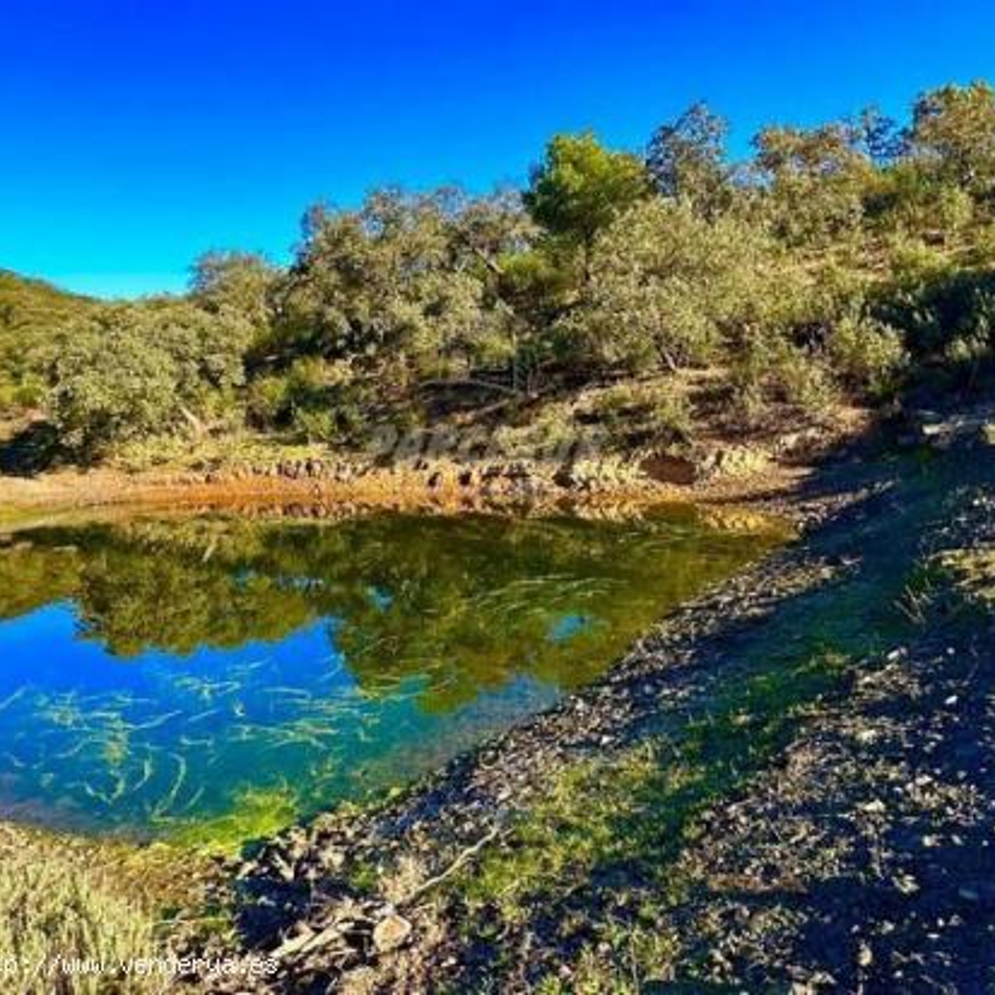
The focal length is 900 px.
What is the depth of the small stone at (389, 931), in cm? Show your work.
Edge pixels: (371, 933), (411, 933)
Physical span ≈ 30.0 cm
Apparent span = 411 - 371 = 40 px
Distance = focal length × physical span / apparent span = 900 × 30.0 / 40 = 675.0 cm
